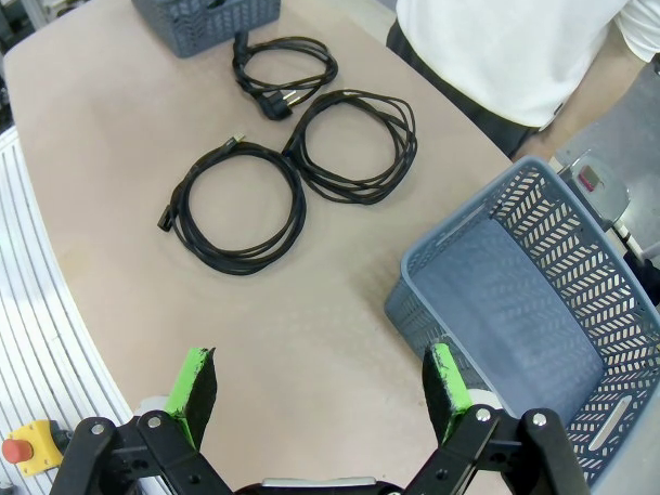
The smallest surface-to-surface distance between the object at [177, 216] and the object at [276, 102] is 4.5 cm.
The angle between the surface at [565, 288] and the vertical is 1 degree.
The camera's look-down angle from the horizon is 68 degrees.
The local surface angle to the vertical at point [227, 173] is 90 degrees.
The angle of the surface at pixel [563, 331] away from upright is 89 degrees.
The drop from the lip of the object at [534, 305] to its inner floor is 12.1 cm.
